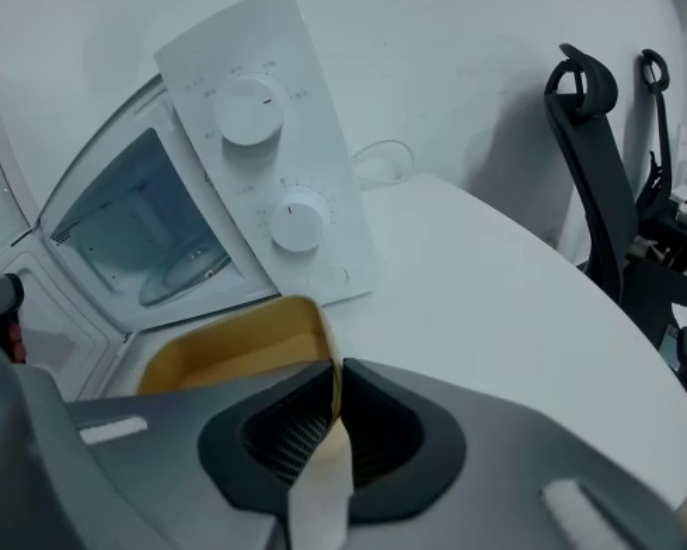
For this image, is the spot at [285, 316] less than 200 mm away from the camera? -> Yes.
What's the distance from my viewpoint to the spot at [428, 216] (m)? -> 0.330 m.
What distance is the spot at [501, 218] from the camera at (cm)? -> 28.6 cm.
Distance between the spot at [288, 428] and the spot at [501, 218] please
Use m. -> 0.379 m.
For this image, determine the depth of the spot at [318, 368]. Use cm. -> 9.8 cm.
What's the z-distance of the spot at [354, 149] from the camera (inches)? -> 16.2 in.
